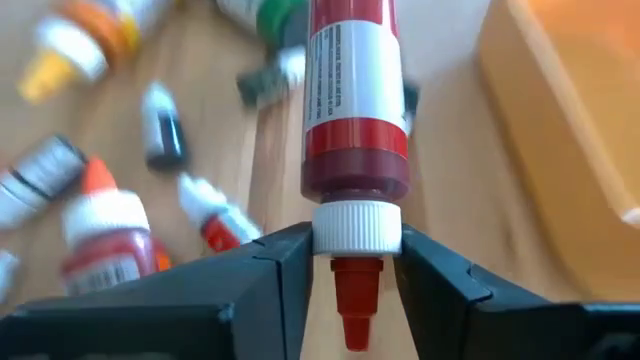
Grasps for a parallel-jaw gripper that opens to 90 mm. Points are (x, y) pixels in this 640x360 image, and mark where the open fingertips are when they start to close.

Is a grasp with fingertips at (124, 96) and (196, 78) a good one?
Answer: No

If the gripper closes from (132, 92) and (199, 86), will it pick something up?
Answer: No

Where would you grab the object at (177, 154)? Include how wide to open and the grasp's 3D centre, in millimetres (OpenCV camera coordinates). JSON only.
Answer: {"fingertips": [[128, 143], [207, 126]], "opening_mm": 40, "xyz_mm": [-82, -24, 169]}

